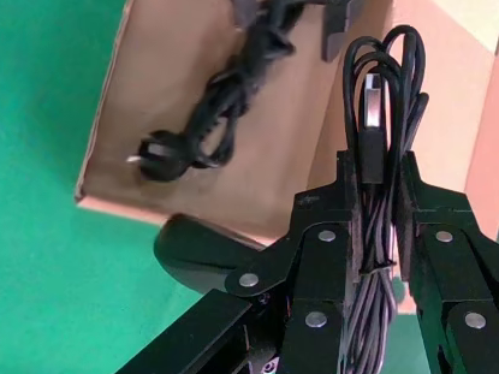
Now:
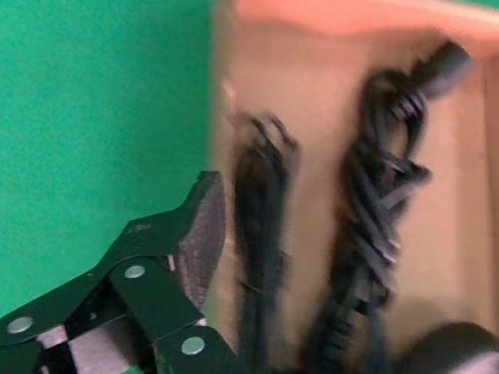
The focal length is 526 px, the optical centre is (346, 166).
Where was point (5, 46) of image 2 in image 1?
out of view
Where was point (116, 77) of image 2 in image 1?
out of view
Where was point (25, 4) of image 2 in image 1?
out of view
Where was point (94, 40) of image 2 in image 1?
out of view
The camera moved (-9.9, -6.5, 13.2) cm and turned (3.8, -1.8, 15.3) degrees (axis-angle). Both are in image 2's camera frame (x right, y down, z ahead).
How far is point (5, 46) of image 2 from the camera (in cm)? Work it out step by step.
In image 1: out of view, so can't triangulate
Depth by eye: about 21.4 cm
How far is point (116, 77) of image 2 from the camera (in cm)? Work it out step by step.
In image 1: out of view, so can't triangulate
Depth by eye: about 23.3 cm
